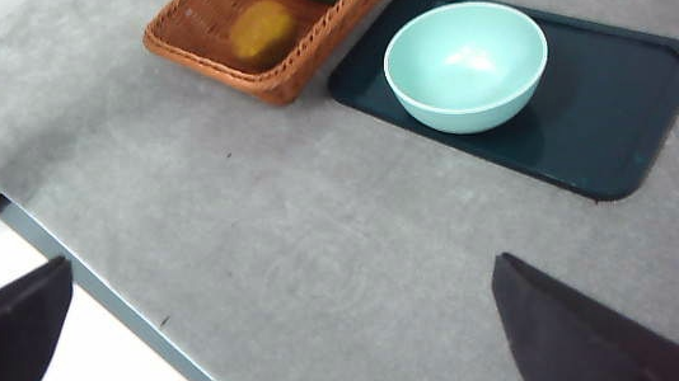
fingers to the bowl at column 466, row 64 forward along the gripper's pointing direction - 39 cm
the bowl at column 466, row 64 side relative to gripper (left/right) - right
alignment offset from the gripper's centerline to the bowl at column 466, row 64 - 16 cm to the right; 5 cm down
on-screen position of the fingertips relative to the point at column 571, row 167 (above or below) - below
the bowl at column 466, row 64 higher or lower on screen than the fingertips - higher
